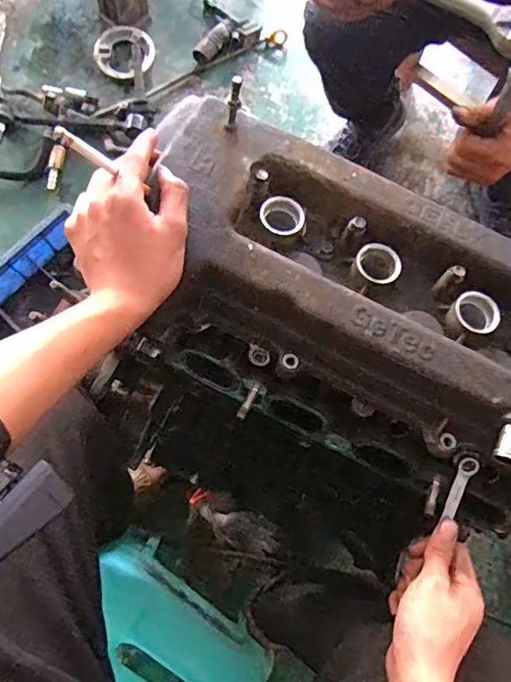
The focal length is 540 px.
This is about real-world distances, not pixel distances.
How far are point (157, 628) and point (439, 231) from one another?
556mm

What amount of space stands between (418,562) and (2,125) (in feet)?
3.47

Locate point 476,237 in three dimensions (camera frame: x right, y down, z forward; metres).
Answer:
(0.177, -0.083, 0.435)

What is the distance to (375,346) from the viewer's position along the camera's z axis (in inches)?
16.22

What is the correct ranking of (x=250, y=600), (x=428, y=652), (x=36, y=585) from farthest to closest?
(x=250, y=600) > (x=36, y=585) > (x=428, y=652)

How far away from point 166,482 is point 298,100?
2.655 ft

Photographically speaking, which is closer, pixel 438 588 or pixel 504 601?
pixel 438 588

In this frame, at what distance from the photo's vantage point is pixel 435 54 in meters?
1.13

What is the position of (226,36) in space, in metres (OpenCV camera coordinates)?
(-0.060, -0.632, 1.128)

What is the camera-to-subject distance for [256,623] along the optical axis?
0.88 meters

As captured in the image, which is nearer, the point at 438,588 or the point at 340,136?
the point at 438,588

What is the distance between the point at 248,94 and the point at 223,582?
93.6cm

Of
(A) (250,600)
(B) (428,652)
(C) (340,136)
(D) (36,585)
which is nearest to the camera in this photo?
(B) (428,652)

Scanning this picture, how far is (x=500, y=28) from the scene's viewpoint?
43.2cm

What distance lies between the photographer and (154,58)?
1.12 metres

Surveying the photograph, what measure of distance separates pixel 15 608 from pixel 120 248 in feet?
0.94

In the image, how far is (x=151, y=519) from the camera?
2.962 ft

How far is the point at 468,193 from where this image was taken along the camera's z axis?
109.8cm

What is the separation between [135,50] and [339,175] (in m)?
0.86

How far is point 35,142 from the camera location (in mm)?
1053

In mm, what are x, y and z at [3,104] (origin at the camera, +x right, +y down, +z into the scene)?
(-493, -462, 1063)

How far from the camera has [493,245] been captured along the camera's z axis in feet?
1.42

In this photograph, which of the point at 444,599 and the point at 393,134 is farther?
the point at 393,134
